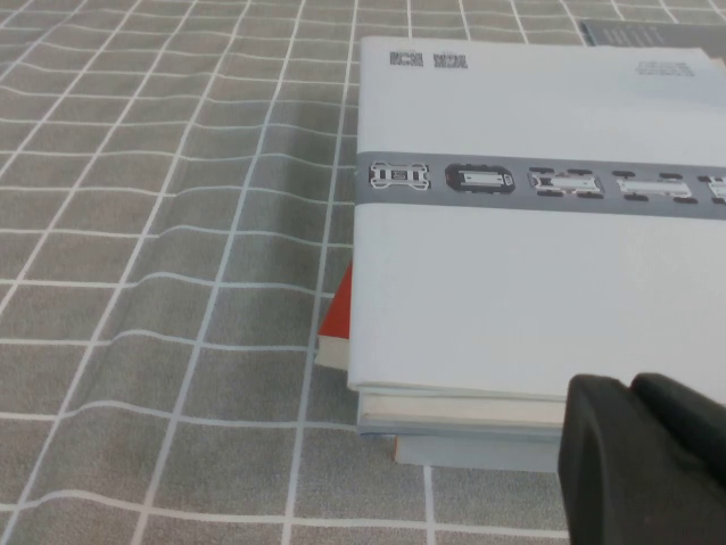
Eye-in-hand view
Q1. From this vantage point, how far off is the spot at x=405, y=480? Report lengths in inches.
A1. approximately 10 inches

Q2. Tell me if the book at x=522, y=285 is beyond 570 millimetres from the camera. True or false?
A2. false

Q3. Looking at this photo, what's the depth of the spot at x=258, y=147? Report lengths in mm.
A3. approximately 454 millimetres

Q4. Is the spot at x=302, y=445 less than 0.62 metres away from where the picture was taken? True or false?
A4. true

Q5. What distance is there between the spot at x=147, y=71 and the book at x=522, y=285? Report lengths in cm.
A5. approximately 41 centimetres

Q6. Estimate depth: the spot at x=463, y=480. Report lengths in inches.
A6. approximately 10 inches

